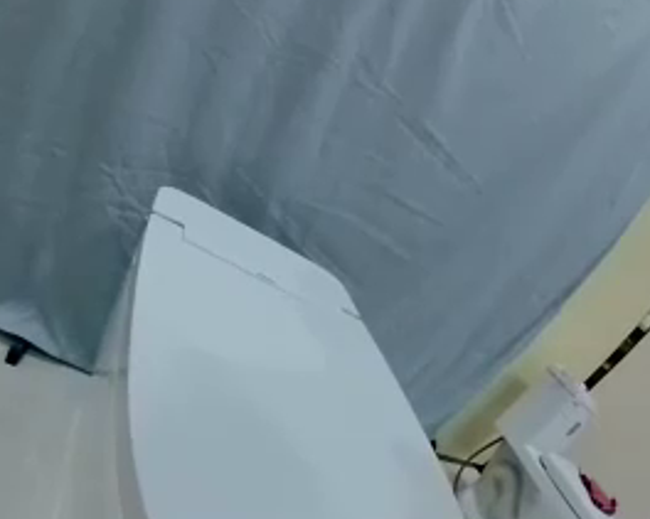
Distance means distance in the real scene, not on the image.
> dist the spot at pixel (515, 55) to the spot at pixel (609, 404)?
Approximately 199.4cm
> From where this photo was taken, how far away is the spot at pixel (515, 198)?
Approximately 97.7cm
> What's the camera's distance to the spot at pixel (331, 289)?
Approximately 74.5cm
